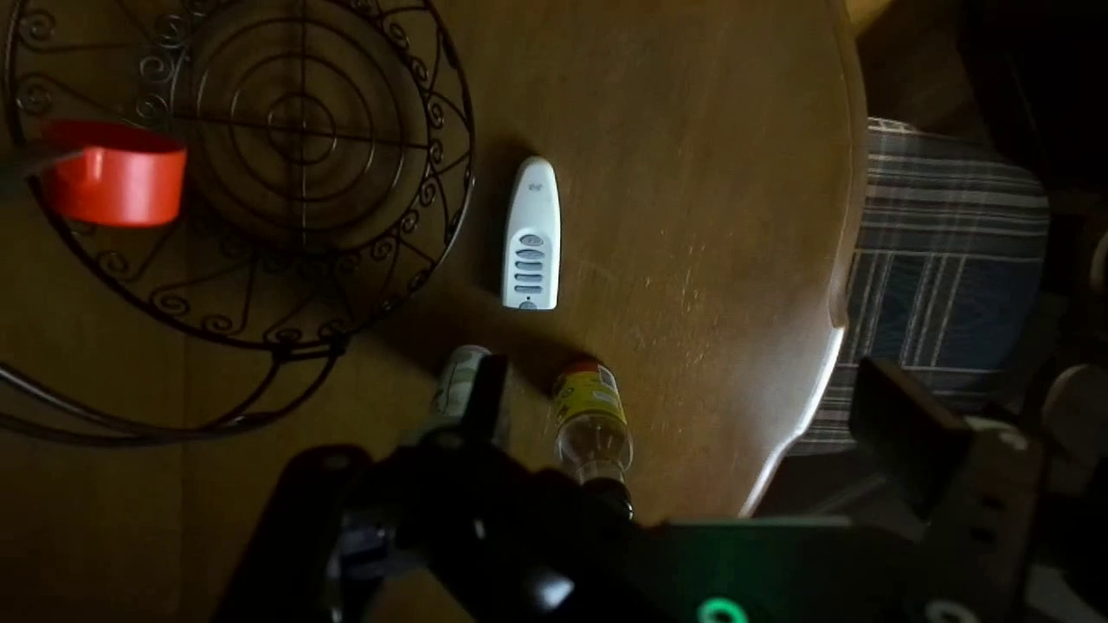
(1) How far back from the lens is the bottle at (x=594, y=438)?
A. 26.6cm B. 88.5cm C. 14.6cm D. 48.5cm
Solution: D
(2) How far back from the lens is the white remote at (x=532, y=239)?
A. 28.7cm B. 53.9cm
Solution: B
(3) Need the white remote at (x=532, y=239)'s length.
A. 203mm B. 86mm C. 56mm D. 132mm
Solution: D
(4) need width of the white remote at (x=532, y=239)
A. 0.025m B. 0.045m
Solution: B
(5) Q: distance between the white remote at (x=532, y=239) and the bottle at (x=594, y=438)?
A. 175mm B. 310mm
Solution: A
